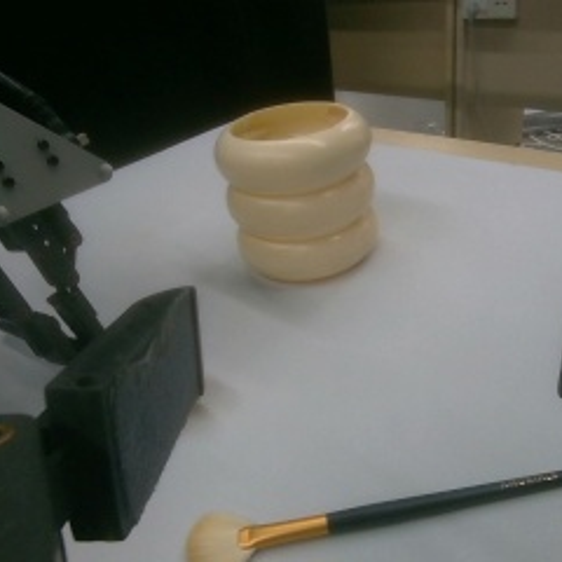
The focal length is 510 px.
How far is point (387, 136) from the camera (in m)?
0.645
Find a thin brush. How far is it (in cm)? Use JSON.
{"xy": [225, 539], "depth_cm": 19.7}
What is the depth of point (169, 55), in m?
0.850
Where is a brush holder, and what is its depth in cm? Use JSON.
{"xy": [291, 151], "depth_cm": 29.6}
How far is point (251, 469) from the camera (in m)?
0.231
